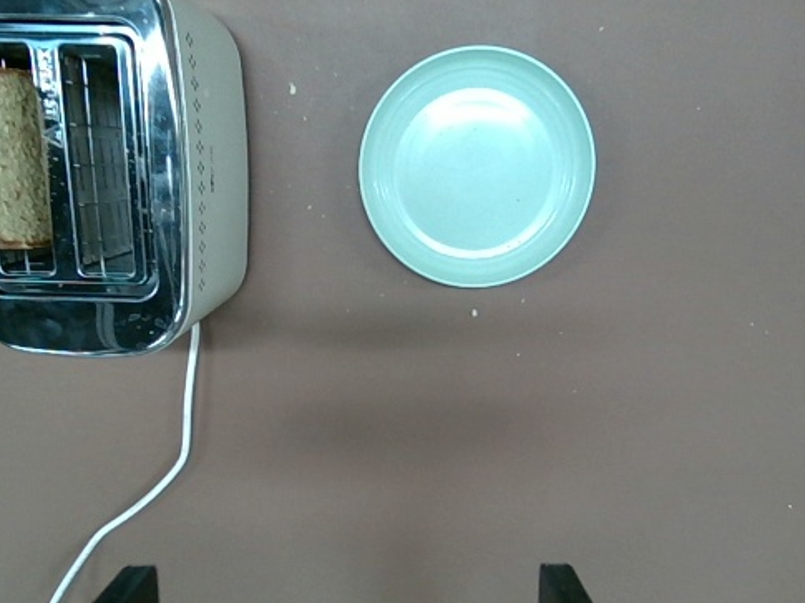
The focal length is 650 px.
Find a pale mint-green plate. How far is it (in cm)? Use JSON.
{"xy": [477, 148], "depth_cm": 55.5}
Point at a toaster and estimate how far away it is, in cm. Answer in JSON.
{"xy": [138, 78], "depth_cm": 38.1}
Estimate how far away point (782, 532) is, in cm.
65.4
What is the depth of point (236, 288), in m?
0.57
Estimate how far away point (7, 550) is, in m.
0.67
